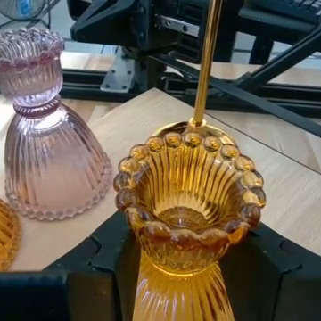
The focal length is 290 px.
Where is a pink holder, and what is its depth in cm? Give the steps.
Location: (46, 152)
Opposite edges: (24, 27), (67, 218)
Size in pixels = √((67 - 24)² + (218 - 27)²) = 196 px
Physical size ≈ 10.3 cm
Depth = focal length · physical size / size in pixels = 290 · 10.3 / 196 = 15.2 cm
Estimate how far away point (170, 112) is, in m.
0.24
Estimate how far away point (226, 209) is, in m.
0.07
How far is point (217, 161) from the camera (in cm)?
7.5
